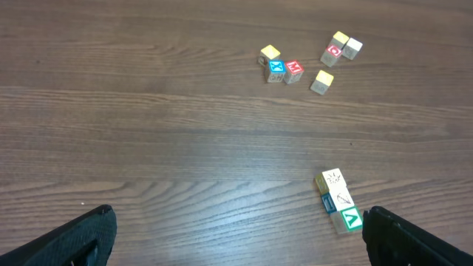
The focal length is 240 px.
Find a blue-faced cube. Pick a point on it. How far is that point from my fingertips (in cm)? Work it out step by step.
Where the fingertips would meet: at (235, 218), depth ≈ 9.5 cm
Blue-faced cube: at (275, 71), depth ≈ 45.4 cm
Ahead = object depth - fingertip depth = 45.4 - 9.5 = 35.9 cm
Right of the fingertips ≈ 7.2 cm
Down from the fingertips ≈ -15.2 cm
Total distance = sqrt(ahead^2 + right^2 + down^2) = sqrt(35.9^2 + 7.2^2 + (-15.2)^2) = 39.6 cm
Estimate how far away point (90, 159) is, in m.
0.357
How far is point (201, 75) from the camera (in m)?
0.462
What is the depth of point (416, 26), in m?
0.652
